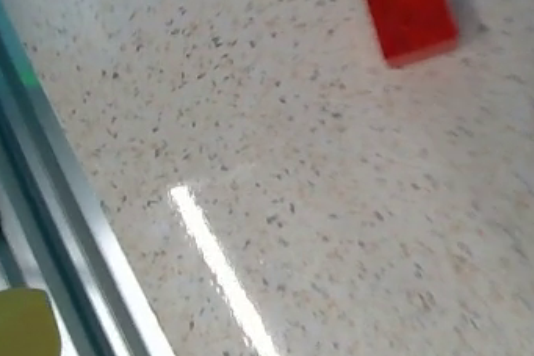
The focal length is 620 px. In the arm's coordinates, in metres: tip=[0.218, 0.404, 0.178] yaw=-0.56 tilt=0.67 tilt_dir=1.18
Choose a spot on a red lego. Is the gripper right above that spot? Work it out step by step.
Red lego: at (411, 10)
Spot straight below the gripper: (412, 253)
Error right in the picture ~ 0.004 m
Error up in the picture ~ 0.098 m
Picture right, in the arm's axes = (cos(yaw), sin(yaw)) = (cos(-0.56), sin(-0.56)) = (0.847, -0.531)
Picture up, in the arm's axes = (-sin(yaw), cos(yaw)) = (0.531, 0.847)
Move = error right * picture right + error up * picture up = 0.004 * (0.847, -0.531) + 0.098 * (0.531, 0.847) = (0.055, 0.081) m
Target = tip + move = (0.218, 0.404) + (0.055, 0.081) = (0.273, 0.485) m
Length of the move = sqrt(0.055**2 + 0.081**2) = 0.098 m
Lined up (within 0.02 m)? 0.098 >= 0.02, so no
